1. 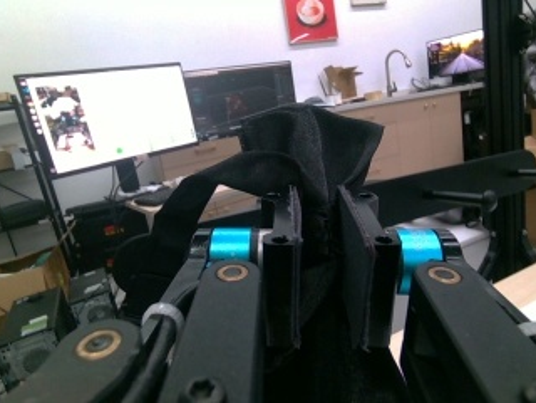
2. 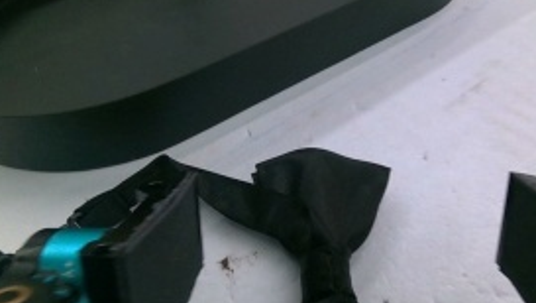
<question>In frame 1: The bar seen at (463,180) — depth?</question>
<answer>around 20 centimeters</answer>
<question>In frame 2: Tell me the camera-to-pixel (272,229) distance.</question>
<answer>around 14 centimeters</answer>
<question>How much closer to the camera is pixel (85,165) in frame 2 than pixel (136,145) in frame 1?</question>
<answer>132 centimeters</answer>
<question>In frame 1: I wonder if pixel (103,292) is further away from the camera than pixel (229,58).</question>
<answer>no</answer>
